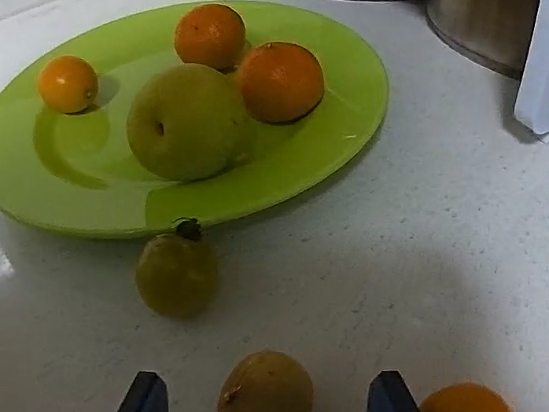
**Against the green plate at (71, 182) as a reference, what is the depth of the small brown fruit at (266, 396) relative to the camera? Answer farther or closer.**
closer

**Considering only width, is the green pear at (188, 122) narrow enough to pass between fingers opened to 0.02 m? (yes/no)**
no

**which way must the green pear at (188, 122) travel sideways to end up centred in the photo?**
right

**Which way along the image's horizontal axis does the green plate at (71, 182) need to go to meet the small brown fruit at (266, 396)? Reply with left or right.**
right

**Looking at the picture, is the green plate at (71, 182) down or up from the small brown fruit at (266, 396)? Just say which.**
up

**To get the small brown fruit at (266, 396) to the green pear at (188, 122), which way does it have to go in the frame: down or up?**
up

